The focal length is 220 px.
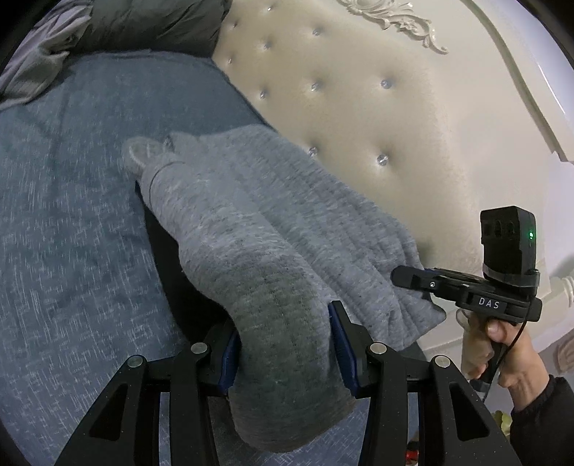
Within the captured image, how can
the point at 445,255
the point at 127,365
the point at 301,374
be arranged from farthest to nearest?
the point at 445,255 > the point at 301,374 > the point at 127,365

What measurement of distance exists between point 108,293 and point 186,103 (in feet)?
1.255

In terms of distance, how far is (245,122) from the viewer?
42.0 cm

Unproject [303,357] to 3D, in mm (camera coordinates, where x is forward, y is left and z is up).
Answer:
(79, -7, -50)

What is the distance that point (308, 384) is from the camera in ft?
0.241

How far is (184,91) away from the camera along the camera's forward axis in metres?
0.375

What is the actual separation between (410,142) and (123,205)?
1.377ft

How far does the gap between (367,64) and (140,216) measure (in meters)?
0.432

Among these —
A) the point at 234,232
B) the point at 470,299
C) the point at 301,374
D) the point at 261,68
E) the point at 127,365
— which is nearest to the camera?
the point at 127,365

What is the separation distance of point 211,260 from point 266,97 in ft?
1.569

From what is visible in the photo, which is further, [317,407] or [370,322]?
[370,322]

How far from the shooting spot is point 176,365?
0.059 meters

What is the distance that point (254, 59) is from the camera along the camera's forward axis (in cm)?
43.1

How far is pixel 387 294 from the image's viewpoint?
0.160 m

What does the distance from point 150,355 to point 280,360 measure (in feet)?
0.496

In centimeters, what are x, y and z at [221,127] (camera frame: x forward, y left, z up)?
(37.4, 12.4, 20.0)

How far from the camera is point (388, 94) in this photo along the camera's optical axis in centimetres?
29.9

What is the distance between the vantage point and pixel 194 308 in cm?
19.0

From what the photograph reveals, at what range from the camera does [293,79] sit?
39.5cm

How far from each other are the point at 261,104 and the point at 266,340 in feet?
1.710

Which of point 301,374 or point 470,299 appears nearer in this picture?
point 301,374

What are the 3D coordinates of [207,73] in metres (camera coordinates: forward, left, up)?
(0.453, 0.212, 0.429)

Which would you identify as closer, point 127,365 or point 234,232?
point 127,365
